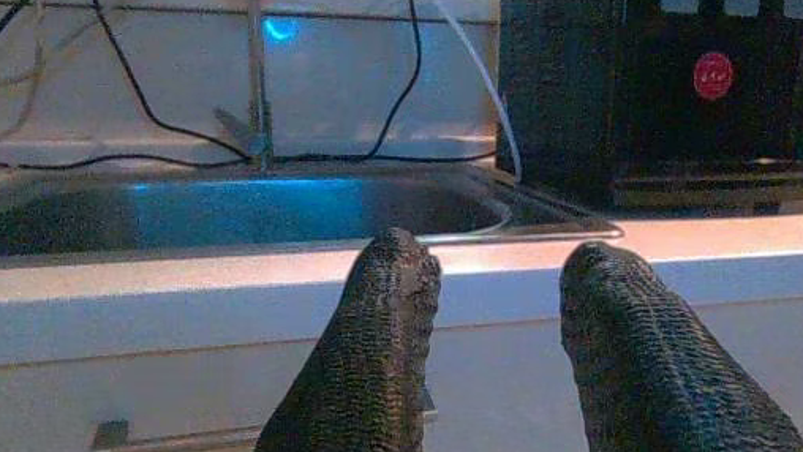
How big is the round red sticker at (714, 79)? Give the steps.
Actual span ≈ 4.4 cm
Opposite edges: (714, 52), (714, 100)
Span in pixels = 100 − 52 = 48 px
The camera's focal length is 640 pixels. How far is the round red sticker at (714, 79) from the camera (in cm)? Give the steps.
Distance from the camera = focal length × actual span / span in pixels = 640 × 4.4 / 48 = 58.7 cm
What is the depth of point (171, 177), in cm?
70.7
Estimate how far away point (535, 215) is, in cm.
54.6
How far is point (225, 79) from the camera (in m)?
0.76
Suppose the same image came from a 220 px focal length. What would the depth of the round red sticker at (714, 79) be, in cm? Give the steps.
Distance from the camera = focal length × actual span / span in pixels = 220 × 4.4 / 48 = 20.2 cm
